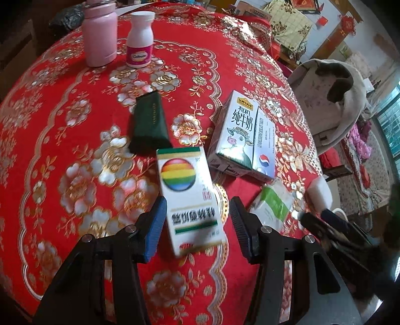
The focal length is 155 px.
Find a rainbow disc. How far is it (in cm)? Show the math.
Location: (178, 174)
Edges: (160, 174), (195, 174)
Apparent span = 195 - 160 = 35 px
Physical span: about 3.3 cm
Depth = focal length * physical span / apparent span = 155 * 3.3 / 35 = 14.6 cm
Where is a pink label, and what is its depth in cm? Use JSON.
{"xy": [139, 56], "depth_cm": 20.4}
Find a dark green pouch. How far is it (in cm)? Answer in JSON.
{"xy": [149, 124], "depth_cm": 16.1}
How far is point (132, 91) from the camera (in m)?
0.203
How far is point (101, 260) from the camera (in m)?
0.061
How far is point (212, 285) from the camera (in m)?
0.131
